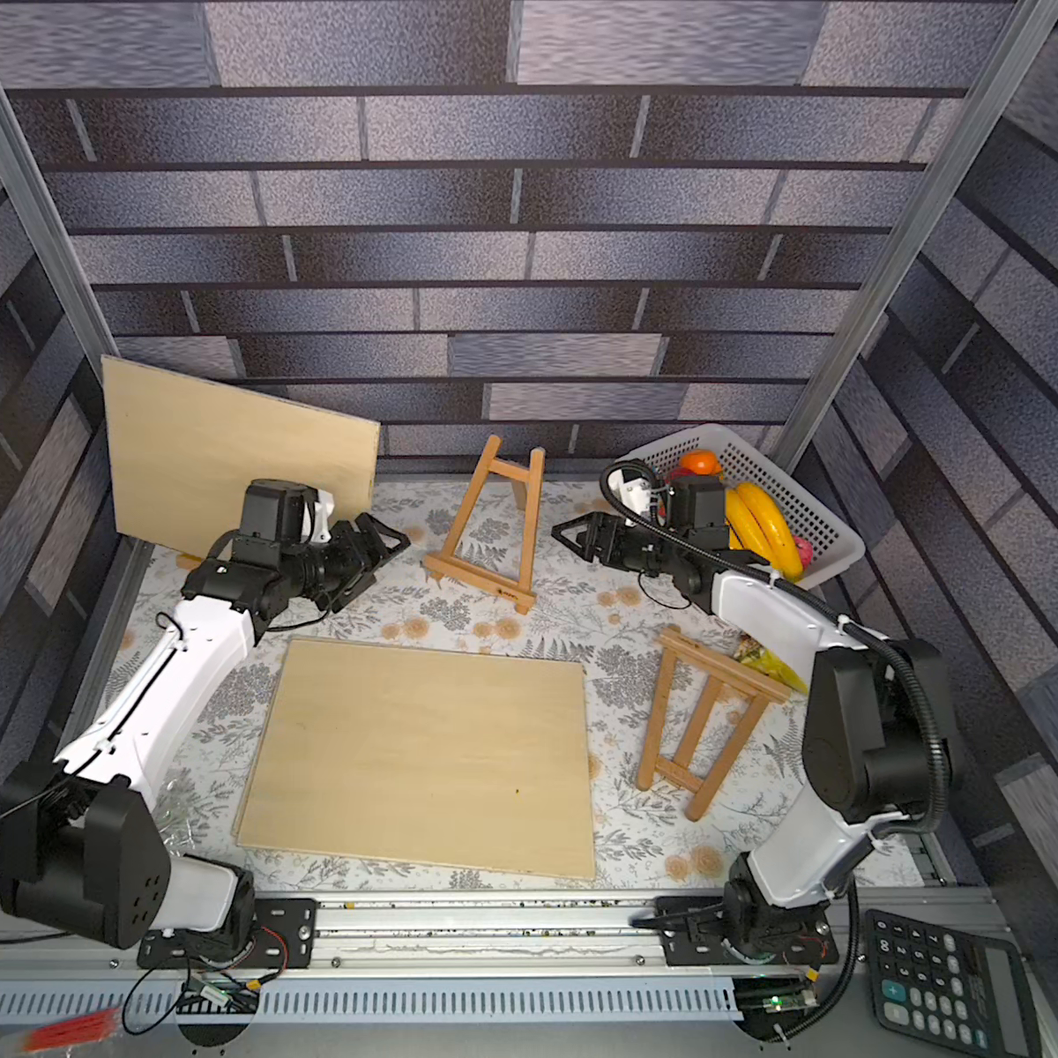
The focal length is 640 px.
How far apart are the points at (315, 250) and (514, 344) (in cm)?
34.7
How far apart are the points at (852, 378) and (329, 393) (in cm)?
87.5
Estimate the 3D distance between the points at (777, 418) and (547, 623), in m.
0.591
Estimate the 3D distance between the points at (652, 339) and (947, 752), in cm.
74.5
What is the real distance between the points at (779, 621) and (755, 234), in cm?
62.9
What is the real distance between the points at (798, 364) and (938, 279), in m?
0.240
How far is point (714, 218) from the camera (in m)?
0.907
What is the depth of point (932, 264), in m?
0.878
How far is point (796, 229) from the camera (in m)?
0.912
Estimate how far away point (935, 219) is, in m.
0.860
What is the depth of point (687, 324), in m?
1.032
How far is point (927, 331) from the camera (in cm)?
88.2
